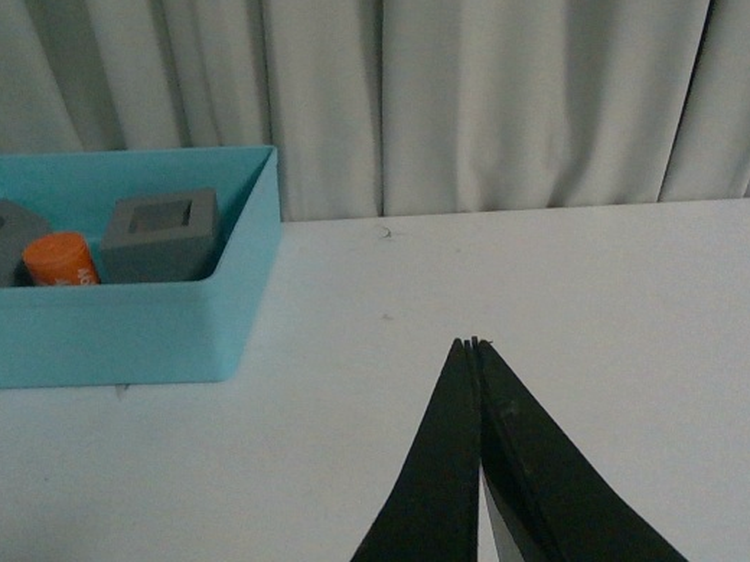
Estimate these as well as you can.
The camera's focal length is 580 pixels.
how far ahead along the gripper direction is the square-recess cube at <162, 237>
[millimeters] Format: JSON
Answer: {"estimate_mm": 335}
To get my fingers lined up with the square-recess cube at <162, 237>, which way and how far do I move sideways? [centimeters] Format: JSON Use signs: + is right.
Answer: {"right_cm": -21}
